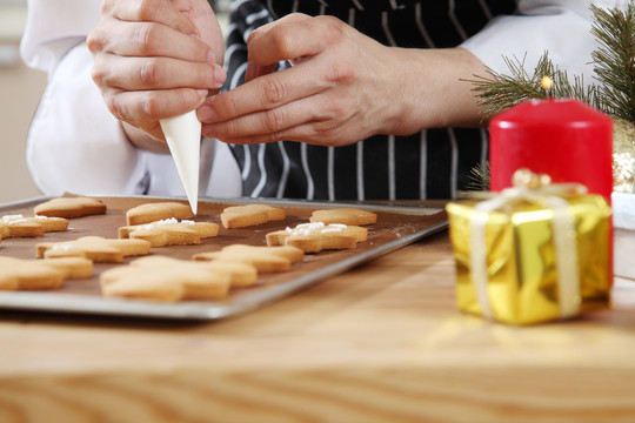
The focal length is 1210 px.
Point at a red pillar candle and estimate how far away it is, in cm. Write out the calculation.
Pixel: (553, 145)
Edge pixels: (490, 138), (612, 150)
Apparent size = sqrt((612 - 490)^2 + (150 - 138)^2) = 123 px
Real size: about 6.5 cm
Depth = focal length * real size / apparent size = 1210 * 6.5 / 123 = 63.9 cm
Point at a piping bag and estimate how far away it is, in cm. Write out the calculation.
Pixel: (185, 150)
Edge pixels: (180, 115), (195, 214)
Apparent size = sqrt((195 - 180)^2 + (214 - 115)^2) = 100 px
Real size: about 7.6 cm
Depth = focal length * real size / apparent size = 1210 * 7.6 / 100 = 92.0 cm
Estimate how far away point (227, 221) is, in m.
0.921
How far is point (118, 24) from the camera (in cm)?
94.2
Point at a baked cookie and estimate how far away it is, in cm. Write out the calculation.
Pixel: (167, 280)
Edge pixels: (100, 280), (254, 270)
Apparent size = sqrt((254 - 100)^2 + (280 - 270)^2) = 154 px
Real size: about 8.3 cm
Depth = focal length * real size / apparent size = 1210 * 8.3 / 154 = 65.2 cm
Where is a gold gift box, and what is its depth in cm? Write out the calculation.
Pixel: (532, 257)
Edge pixels: (456, 261), (610, 254)
Apparent size = sqrt((610 - 456)^2 + (261 - 254)^2) = 154 px
Real size: about 7.8 cm
Depth = focal length * real size / apparent size = 1210 * 7.8 / 154 = 61.3 cm
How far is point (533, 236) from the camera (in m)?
0.602
